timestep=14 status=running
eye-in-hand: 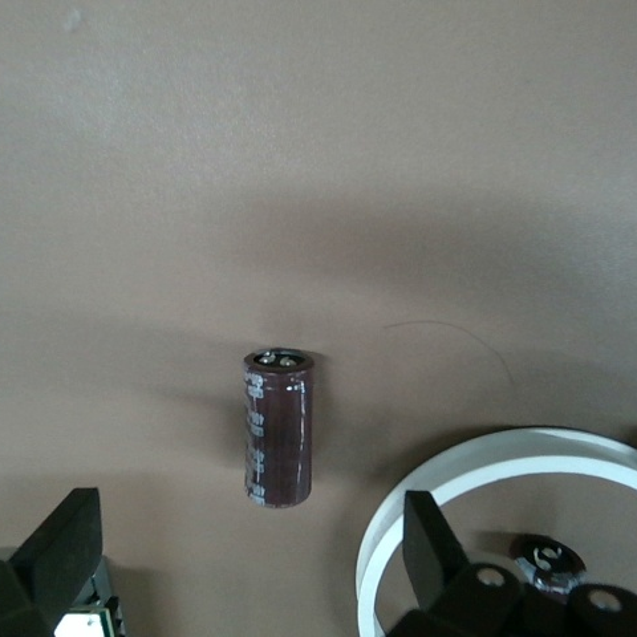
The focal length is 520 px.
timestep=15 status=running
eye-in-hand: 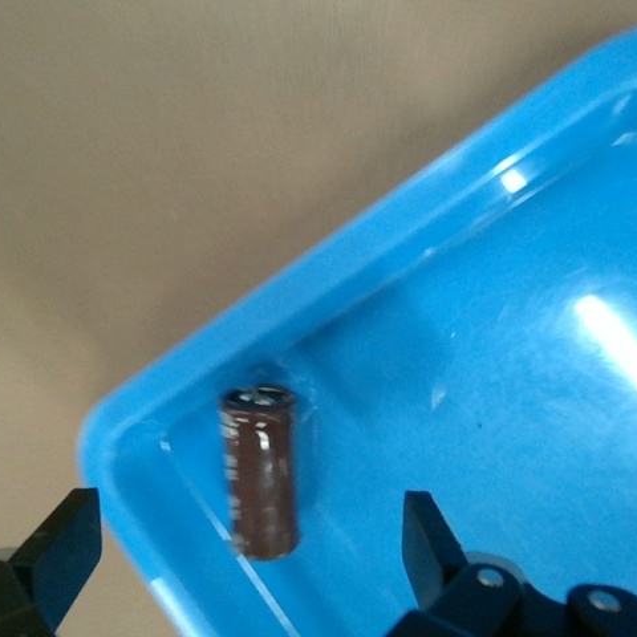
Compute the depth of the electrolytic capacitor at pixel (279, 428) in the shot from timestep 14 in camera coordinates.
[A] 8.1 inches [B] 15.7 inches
A

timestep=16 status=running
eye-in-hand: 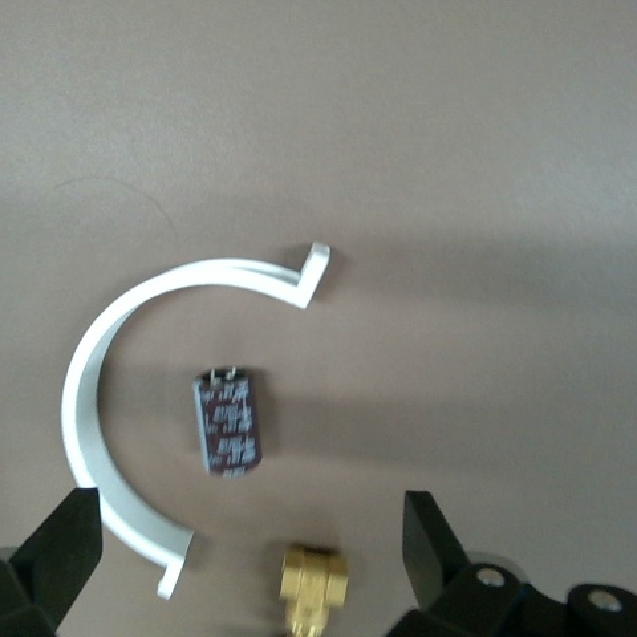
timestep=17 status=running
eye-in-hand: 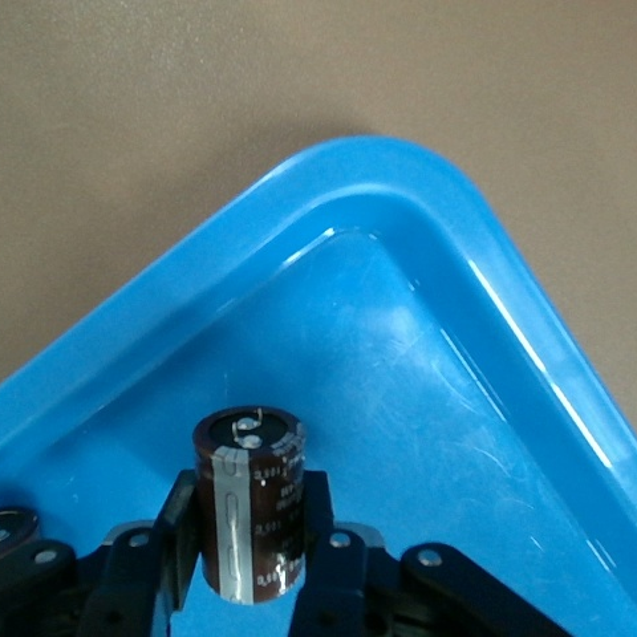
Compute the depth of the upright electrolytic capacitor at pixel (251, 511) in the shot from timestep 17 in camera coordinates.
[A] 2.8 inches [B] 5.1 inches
B

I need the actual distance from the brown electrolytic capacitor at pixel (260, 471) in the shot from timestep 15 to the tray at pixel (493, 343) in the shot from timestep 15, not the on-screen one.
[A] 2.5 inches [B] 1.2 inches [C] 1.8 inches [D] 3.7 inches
D

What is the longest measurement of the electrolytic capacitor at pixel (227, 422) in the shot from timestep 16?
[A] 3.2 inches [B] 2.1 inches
B

